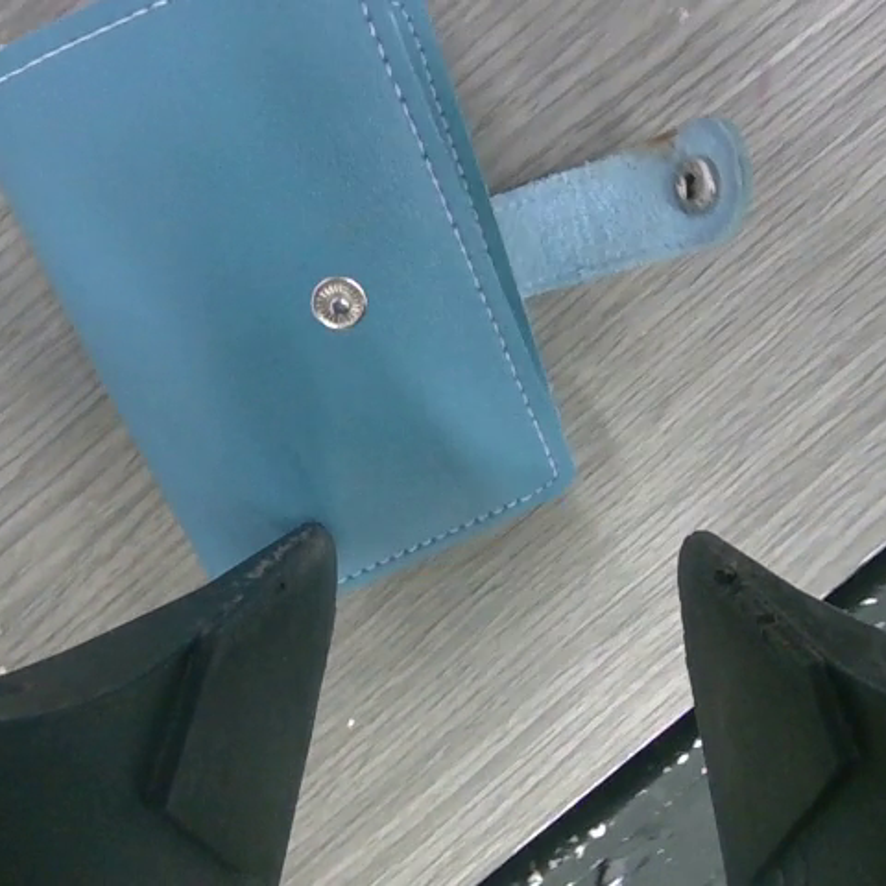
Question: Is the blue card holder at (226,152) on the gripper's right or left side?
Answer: left

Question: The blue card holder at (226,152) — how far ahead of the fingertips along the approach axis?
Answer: 1.2 inches

